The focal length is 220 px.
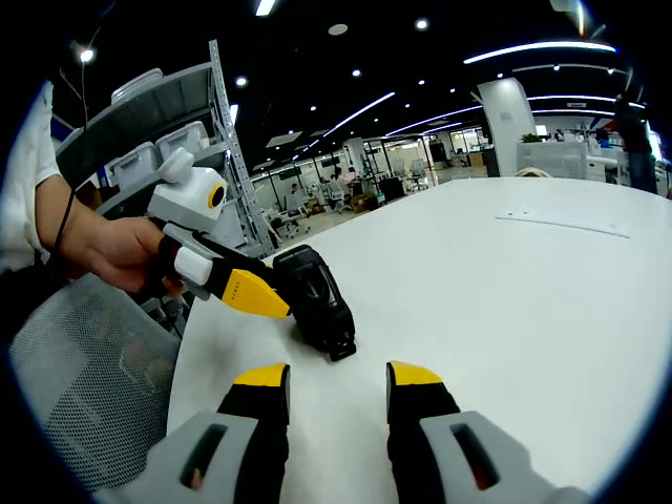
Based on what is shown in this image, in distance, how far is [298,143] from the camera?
5.171 meters

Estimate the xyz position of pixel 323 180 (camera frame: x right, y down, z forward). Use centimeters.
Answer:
(-38.5, -200.3, 530.7)

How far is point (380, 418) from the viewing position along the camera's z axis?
0.370 ft

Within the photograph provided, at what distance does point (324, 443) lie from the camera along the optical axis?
10.4 cm

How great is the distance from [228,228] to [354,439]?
1217mm

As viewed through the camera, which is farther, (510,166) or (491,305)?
(510,166)

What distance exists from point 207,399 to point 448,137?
6.445 meters

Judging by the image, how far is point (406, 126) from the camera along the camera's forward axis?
15.830 ft

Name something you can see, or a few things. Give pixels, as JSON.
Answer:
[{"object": "white column", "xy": [506, 110]}, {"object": "metal rack", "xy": [226, 138]}, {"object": "mesh seat", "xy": [74, 368]}]

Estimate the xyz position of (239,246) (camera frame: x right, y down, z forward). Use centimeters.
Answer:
(-55.5, -7.8, 115.7)

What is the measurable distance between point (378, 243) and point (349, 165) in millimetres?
5489

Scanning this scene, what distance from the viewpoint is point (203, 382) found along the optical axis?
0.589ft

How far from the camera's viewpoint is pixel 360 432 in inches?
4.22

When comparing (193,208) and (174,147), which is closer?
(193,208)

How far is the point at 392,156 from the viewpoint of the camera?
16.608 ft

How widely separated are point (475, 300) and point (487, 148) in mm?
5671

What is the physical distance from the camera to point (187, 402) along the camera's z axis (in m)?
0.152

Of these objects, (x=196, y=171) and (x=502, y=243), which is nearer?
(x=196, y=171)
